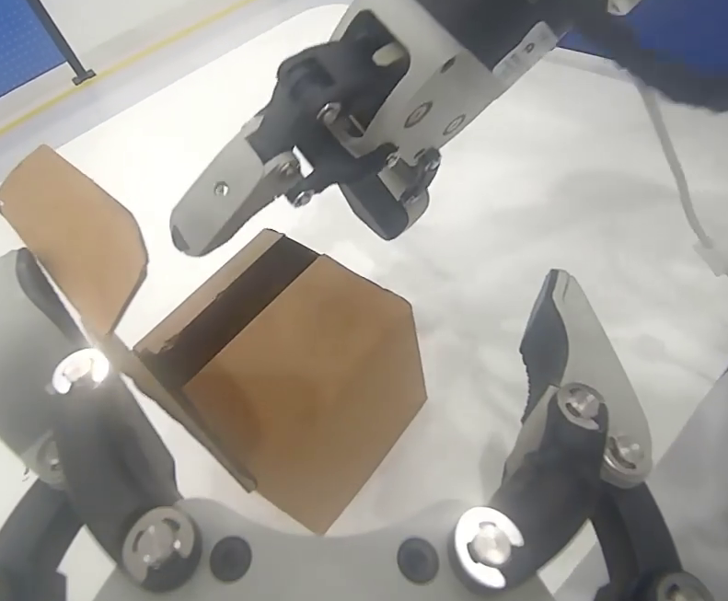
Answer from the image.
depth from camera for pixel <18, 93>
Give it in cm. It's 232.4 cm away.
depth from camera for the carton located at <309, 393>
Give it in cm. It's 14.9 cm away.
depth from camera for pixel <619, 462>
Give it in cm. It's 8.6 cm away.
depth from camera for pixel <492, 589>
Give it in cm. It's 5.9 cm away.
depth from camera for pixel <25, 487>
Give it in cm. It's 23.5 cm away.
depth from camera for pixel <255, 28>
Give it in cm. It's 242.3 cm away.
